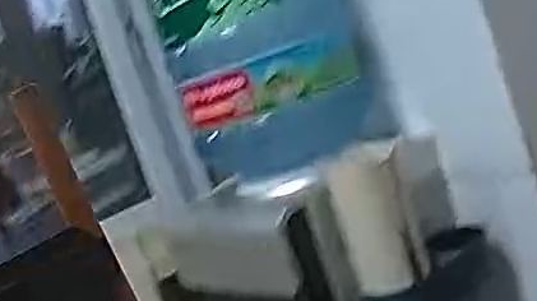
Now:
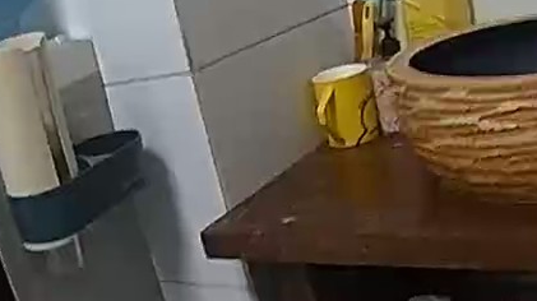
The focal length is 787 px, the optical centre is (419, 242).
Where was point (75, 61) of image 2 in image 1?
[419, 161]
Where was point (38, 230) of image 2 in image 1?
out of view
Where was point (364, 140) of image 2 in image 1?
out of view
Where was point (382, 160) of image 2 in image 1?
out of view
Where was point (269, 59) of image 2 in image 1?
out of view
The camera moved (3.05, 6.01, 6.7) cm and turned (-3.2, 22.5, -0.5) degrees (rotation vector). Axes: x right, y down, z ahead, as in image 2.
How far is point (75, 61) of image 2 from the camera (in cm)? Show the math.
Match in image 1: (419, 161)
Lens distortion: too large to triangulate
Estimated depth: about 91.9 cm
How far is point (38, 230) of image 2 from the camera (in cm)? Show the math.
Match in image 1: out of view, so can't triangulate
Estimated depth: about 80.4 cm
